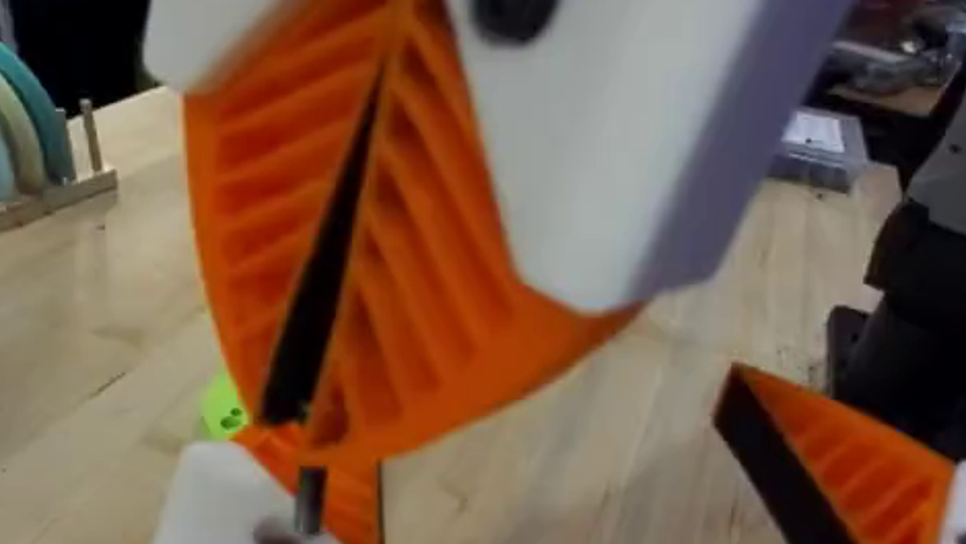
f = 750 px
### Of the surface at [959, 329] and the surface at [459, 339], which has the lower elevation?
surface at [959, 329]

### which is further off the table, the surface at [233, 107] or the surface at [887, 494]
surface at [233, 107]

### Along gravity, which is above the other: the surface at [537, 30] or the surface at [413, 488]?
surface at [537, 30]

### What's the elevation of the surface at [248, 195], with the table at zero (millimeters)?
237

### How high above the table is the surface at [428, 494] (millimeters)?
0

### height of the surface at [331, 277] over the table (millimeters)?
229

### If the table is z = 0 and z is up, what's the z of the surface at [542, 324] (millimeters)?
239

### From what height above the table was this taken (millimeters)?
284

